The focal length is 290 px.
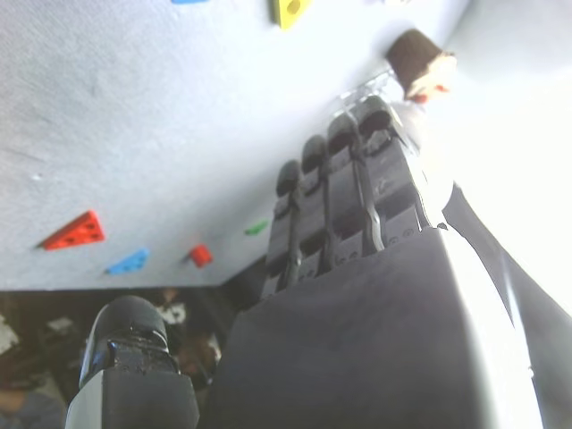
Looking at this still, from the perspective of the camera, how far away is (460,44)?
404mm

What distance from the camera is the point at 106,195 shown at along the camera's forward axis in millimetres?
256

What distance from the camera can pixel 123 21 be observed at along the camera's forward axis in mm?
151

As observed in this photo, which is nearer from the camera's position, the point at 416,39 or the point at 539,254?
the point at 416,39

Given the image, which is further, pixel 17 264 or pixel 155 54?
pixel 17 264

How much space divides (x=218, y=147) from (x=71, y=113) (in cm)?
13.5

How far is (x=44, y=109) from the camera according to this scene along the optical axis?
162 mm

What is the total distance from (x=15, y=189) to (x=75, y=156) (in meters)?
0.043

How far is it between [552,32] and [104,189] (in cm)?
50.6

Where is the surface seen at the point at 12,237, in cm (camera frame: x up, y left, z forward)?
(-0.7, 23.1, 22.5)

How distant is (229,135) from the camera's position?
0.292 metres

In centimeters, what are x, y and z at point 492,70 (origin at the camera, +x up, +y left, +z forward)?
(22.0, -25.9, 40.3)

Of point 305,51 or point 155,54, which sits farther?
point 305,51

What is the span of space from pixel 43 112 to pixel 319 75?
231 millimetres

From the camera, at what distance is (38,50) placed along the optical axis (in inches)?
5.38

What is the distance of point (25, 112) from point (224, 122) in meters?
0.143

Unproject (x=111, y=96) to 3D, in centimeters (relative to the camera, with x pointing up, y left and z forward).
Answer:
(8.2, 12.1, 18.1)

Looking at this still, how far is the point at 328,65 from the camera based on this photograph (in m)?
0.295

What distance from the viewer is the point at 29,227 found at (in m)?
0.229

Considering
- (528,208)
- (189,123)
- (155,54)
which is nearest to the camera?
(155,54)

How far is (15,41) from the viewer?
0.420 feet

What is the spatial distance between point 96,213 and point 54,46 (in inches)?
6.45

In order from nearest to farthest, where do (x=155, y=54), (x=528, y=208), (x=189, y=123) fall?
1. (x=155, y=54)
2. (x=189, y=123)
3. (x=528, y=208)
